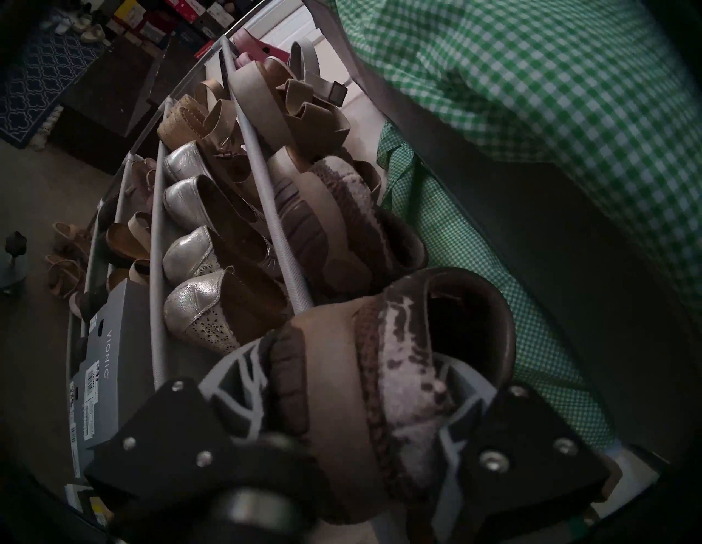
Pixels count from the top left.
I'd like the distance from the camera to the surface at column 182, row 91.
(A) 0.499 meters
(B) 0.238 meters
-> (A) 0.499 meters
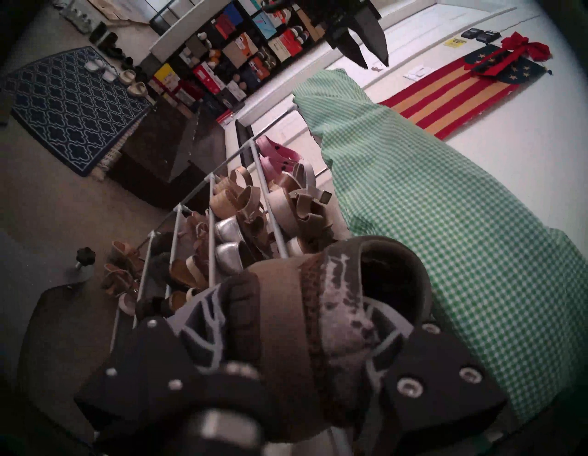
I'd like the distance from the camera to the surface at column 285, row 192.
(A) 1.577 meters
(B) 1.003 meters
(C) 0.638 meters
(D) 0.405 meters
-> (D) 0.405 meters
